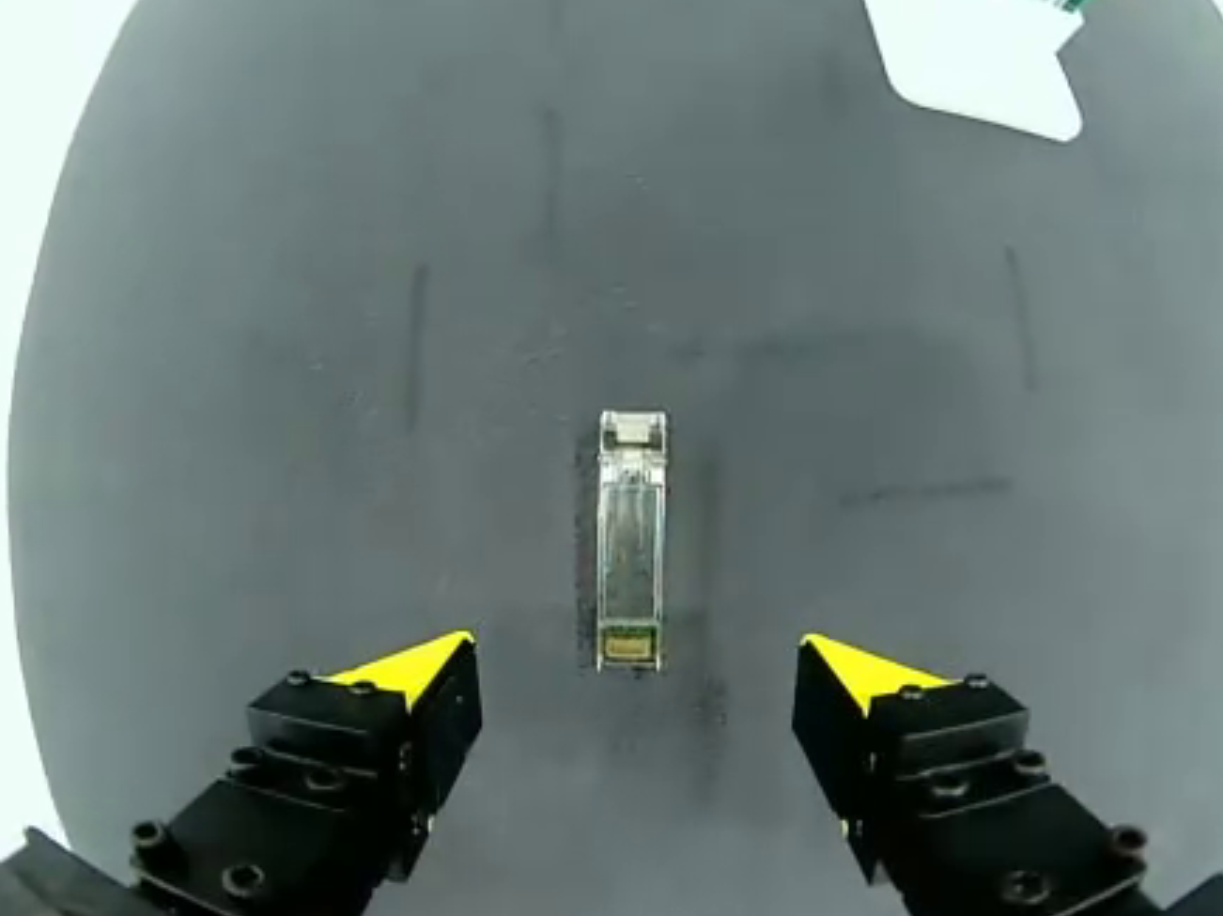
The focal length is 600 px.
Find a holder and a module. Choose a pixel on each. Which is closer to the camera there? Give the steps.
Holder: pixel (965, 21), depth ≈ 15.0 cm
Module: pixel (635, 542), depth ≈ 13.0 cm
Depths: 13.0 < 15.0
Answer: module
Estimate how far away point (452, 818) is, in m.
0.120
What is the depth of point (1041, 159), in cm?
15.4
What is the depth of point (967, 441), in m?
0.140
